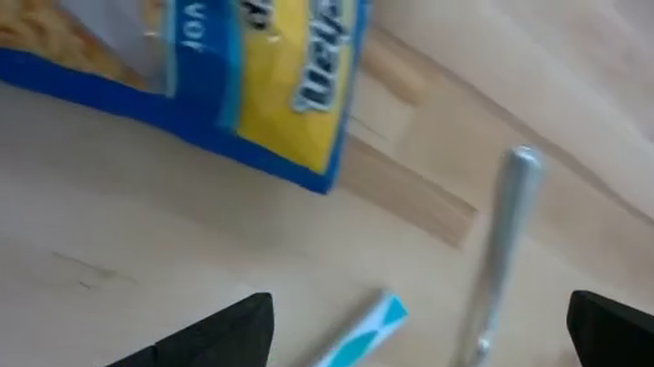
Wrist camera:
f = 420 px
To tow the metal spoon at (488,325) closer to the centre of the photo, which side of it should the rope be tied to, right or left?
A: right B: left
B
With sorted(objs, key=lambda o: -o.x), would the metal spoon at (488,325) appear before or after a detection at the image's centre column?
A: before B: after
A
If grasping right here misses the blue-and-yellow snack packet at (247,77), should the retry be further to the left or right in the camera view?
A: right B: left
B
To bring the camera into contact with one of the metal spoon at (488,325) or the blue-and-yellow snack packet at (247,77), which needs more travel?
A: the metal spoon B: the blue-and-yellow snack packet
A
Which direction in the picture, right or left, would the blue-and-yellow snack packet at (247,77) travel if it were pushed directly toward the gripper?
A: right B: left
A
